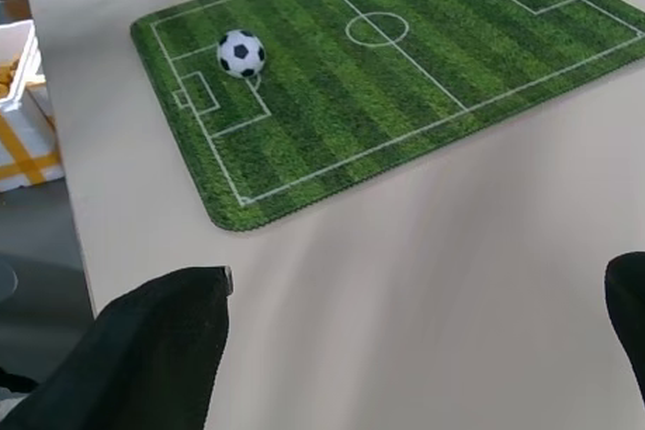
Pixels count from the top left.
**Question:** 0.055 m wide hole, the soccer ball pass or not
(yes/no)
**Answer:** yes

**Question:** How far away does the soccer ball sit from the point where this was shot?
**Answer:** around 0.269 m

